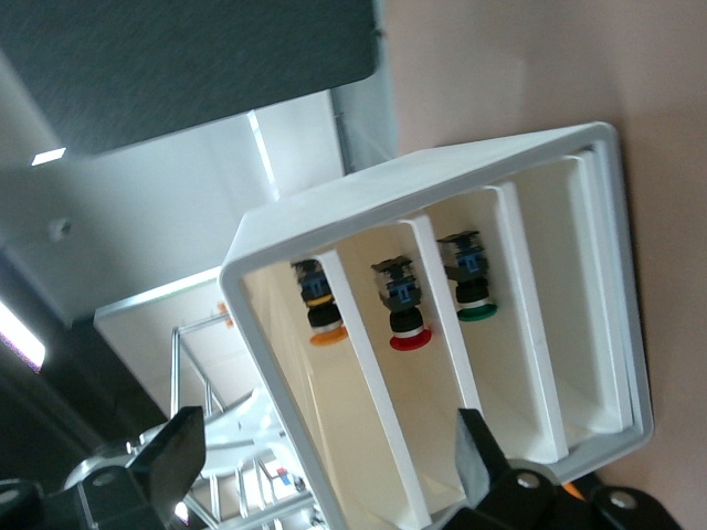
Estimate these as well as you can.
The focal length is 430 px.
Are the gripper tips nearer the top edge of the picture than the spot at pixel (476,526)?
yes

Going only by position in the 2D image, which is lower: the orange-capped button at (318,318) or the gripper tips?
the gripper tips

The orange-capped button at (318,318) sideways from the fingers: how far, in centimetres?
2 left

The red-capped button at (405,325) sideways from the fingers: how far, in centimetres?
5 right

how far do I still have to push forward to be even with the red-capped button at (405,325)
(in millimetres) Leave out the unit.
209

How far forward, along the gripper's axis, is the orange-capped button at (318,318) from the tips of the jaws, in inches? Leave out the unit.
8

